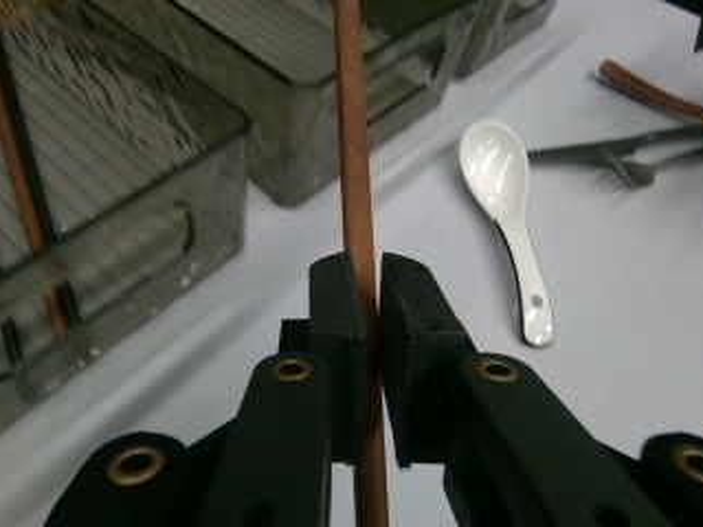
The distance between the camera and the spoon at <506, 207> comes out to 266 mm.
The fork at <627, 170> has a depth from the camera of 320 mm.
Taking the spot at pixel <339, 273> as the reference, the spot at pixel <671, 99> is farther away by 269 mm.
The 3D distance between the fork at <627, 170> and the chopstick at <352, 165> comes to 278 mm.
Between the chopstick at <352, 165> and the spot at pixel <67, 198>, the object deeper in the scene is the spot at pixel <67, 198>.
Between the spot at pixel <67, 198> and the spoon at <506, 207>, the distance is 229 mm.
